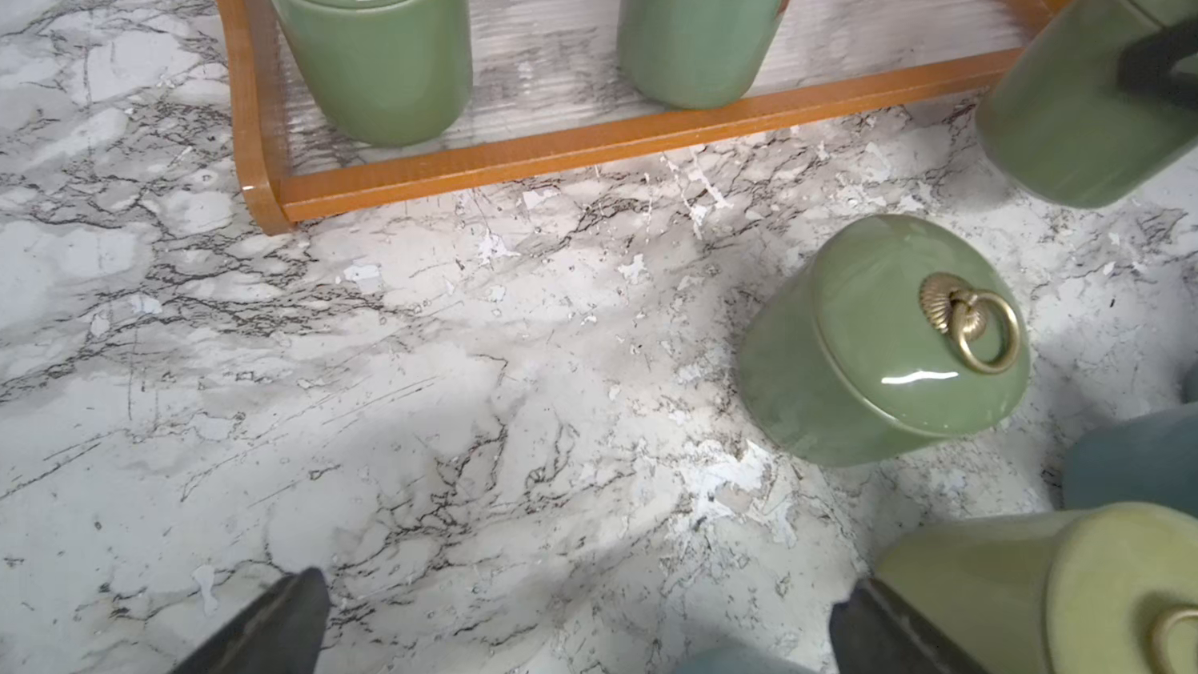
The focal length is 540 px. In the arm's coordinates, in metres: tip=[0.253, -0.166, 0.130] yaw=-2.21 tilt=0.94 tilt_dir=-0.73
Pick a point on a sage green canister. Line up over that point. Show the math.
Sage green canister: pixel (884, 361)
Spot straight below the gripper: (534, 589)
Error right in the picture ≈ 0.099 m
Error up in the picture ≈ 0.059 m
Picture right, in the arm's axes = (cos(yaw), sin(yaw)) = (cos(-2.21), sin(-2.21)) = (-0.597, -0.803)
Picture up, in the arm's axes = (-sin(yaw), cos(yaw)) = (0.803, -0.597)
Move = error right × picture right + error up × picture up = 0.099 × (-0.597, -0.803) + 0.059 × (0.803, -0.597) = (-0.012, -0.115) m
Goal = tip + move = (0.253, -0.166) + (-0.012, -0.115) = (0.241, -0.281) m
Length of the move = √((-0.012)² + (-0.115)²) = 0.116 m
Already lined up (within 0.02 m)? 0.116 ≥ 0.02, so no
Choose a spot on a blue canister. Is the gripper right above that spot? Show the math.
Blue canister: pixel (1151, 461)
Spot straight below the gripper: (534, 589)
Error right in the picture ≈ 0.231 m
Error up in the picture ≈ 0.041 m
Picture right, in the arm's axes = (cos(yaw), sin(yaw)) = (cos(-2.21), sin(-2.21)) = (-0.597, -0.803)
Picture up, in the arm's axes = (-sin(yaw), cos(yaw)) = (0.803, -0.597)
Move = error right × picture right + error up × picture up = 0.231 × (-0.597, -0.803) + 0.041 × (0.803, -0.597) = (-0.105, -0.210) m
Goal = tip + move = (0.253, -0.166) + (-0.105, -0.210) = (0.148, -0.376) m
Length of the move = √((-0.105)² + (-0.210)²) = 0.235 m
Lined up (within 0.02 m)? 0.235 ≥ 0.02, so no
